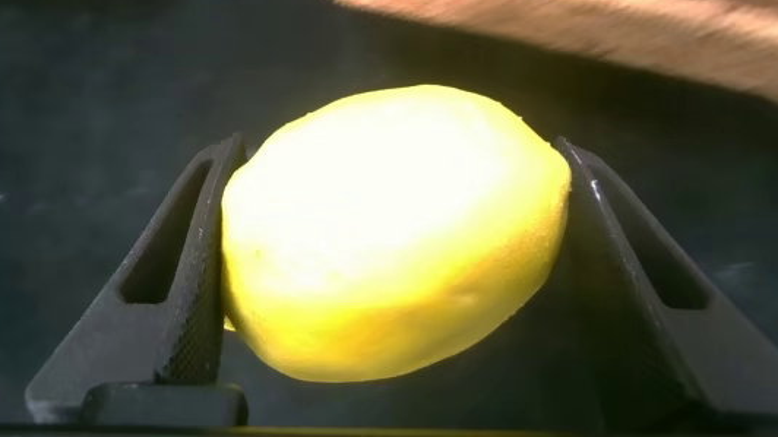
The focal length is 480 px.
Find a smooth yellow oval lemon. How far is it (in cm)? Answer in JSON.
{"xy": [395, 200], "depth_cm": 8.9}
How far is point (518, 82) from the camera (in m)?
0.205
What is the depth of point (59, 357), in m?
0.069
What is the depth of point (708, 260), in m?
0.212
